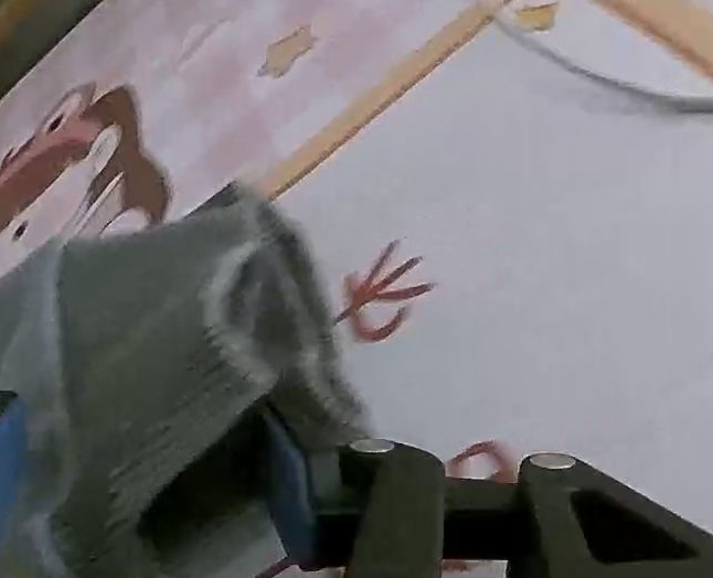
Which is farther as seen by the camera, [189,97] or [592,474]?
[189,97]

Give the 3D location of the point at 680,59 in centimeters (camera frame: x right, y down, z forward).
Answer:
(7.9, -5.1, 18.0)

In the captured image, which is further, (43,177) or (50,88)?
(50,88)

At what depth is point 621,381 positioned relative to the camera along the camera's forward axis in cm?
14.9

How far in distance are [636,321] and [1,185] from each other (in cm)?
36.7

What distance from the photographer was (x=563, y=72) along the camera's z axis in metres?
0.203

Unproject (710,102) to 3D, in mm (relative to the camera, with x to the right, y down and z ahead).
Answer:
(80, -38, 166)

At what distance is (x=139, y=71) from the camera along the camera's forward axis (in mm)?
389

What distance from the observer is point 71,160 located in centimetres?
37.3

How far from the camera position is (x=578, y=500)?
90mm

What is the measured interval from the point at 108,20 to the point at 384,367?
1.225ft

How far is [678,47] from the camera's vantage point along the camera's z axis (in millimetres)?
182

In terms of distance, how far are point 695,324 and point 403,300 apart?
2.84 inches

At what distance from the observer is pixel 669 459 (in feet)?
0.445

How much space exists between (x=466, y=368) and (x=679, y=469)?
5.3 centimetres

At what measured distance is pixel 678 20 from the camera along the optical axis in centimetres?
18.6
